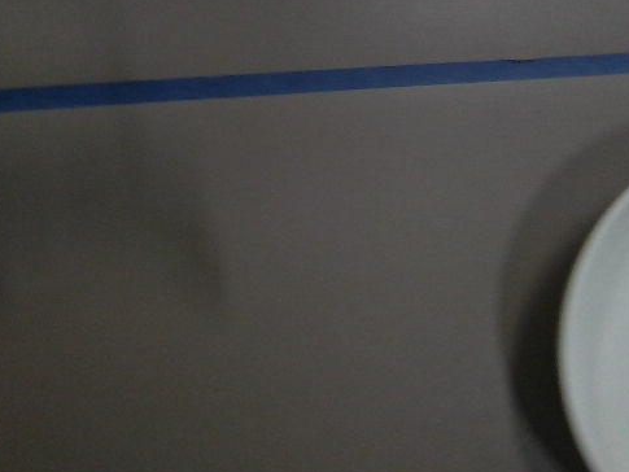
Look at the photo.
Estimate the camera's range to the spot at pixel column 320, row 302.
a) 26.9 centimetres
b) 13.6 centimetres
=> a
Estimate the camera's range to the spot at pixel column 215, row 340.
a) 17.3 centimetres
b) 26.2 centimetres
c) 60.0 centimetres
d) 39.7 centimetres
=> b
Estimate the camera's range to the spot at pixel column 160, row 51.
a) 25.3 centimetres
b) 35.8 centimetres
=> a
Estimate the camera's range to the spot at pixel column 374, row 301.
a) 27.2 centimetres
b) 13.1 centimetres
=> a
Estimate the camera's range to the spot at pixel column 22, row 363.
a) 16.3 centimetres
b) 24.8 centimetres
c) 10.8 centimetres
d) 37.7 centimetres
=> b
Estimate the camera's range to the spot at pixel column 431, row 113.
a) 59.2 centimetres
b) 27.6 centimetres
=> b
